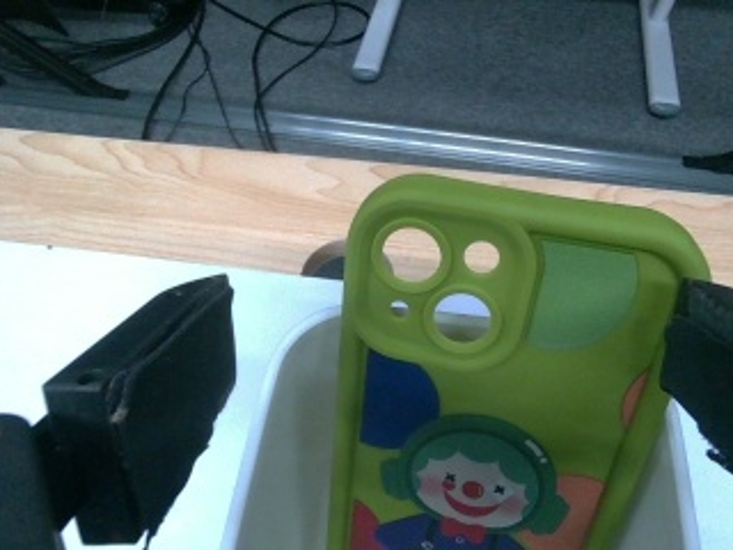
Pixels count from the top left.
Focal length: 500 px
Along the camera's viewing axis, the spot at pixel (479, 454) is 0.12 metres out.
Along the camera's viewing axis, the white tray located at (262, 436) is 0.12 metres out.
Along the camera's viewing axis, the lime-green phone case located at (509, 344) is 0.11 metres out.
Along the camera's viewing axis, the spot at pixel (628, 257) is 0.10 metres out.
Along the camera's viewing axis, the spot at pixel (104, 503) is 0.07 metres out.
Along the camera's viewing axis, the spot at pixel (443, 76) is 1.29 metres out.
